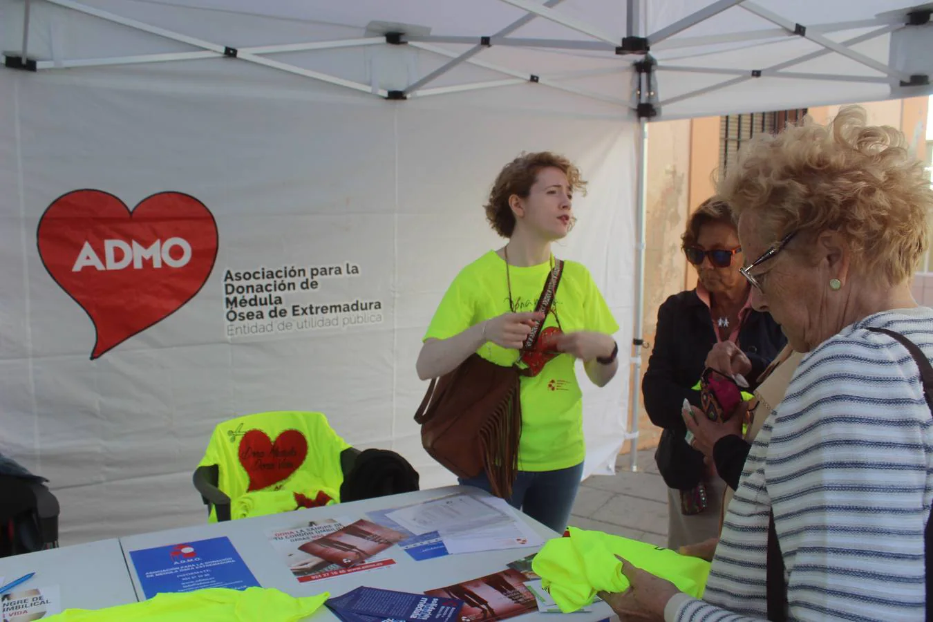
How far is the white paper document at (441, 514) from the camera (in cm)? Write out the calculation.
Edges: (386, 514), (511, 519)
Physical size ≈ 35.4 cm
Size in pixels = √((511 − 386)² + (519 − 514)²) = 125 px
Focal length ≈ 700 px
Distance from the camera = focal length × physical size ÷ size in pixels = 700 × 35.4 ÷ 125 = 198.2 cm
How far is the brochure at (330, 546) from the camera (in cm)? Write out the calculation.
Edges: (284, 560), (407, 535)
Physical size ≈ 31.4 cm
Size in pixels = √((407 − 284)² + (560 − 535)²) = 126 px
Distance from the camera = focal length × physical size ÷ size in pixels = 700 × 31.4 ÷ 126 = 174.4 cm
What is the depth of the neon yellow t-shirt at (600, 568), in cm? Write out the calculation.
Edges: (540, 580), (707, 561)
Physical size ≈ 32.0 cm
Size in pixels = √((707 − 540)² + (580 − 561)²) = 168 px
Distance from the camera = focal length × physical size ÷ size in pixels = 700 × 32.0 ÷ 168 = 133.3 cm
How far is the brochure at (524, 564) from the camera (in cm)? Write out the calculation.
Edges: (506, 564), (538, 577)
Physical size ≈ 8.1 cm
Size in pixels = √((538 − 506)² + (577 − 564)²) = 35 px
Distance from the camera = focal length × physical size ÷ size in pixels = 700 × 8.1 ÷ 35 = 162.0 cm
